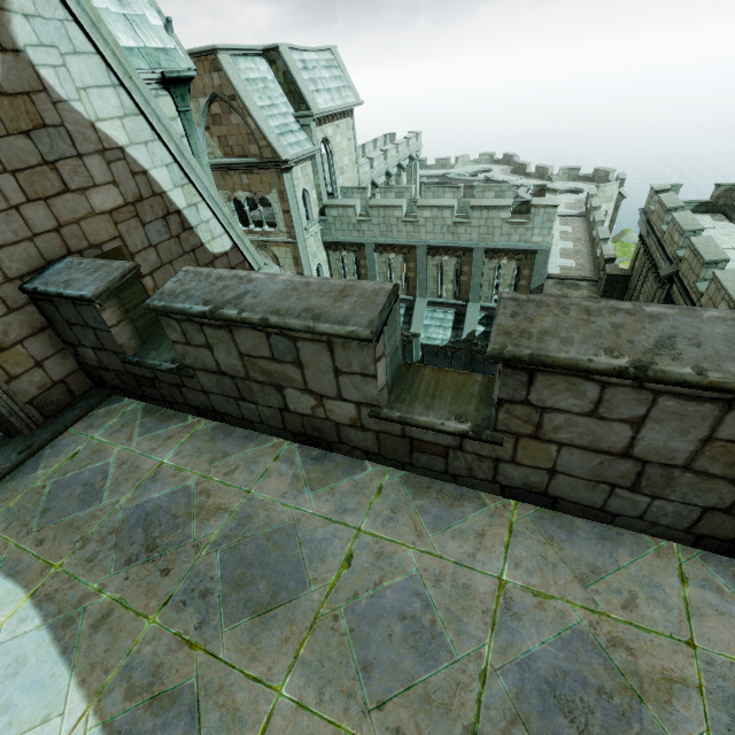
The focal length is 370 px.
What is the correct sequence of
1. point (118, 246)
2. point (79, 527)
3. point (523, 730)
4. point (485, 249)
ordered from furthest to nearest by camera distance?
point (485, 249)
point (118, 246)
point (79, 527)
point (523, 730)

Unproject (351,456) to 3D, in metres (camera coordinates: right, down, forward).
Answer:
(-0.16, 0.94, 3.88)

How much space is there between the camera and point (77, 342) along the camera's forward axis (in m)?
4.62

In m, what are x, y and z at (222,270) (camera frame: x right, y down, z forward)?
(-1.48, -0.99, 3.75)

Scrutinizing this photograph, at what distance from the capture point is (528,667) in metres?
2.41

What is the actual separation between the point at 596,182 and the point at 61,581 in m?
52.6

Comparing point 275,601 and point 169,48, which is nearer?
point 275,601

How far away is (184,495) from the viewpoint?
12.2 feet

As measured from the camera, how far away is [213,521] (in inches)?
136

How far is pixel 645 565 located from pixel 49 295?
6.28 meters

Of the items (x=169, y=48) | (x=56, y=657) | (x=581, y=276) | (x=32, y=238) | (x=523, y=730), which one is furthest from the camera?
(x=581, y=276)

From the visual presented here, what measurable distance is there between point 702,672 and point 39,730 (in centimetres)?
427

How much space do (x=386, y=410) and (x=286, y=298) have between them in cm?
133

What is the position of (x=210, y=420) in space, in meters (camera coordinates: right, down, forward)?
(-1.94, 0.66, 4.55)

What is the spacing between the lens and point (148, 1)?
6023 mm

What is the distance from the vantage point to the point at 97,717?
2424 mm

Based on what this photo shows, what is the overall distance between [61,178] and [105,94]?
1325mm

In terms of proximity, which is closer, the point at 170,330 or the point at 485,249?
the point at 170,330

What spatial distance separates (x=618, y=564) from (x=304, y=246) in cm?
2100

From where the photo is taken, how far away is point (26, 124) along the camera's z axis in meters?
4.12

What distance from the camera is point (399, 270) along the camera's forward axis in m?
22.6

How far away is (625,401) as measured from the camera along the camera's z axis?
2336mm
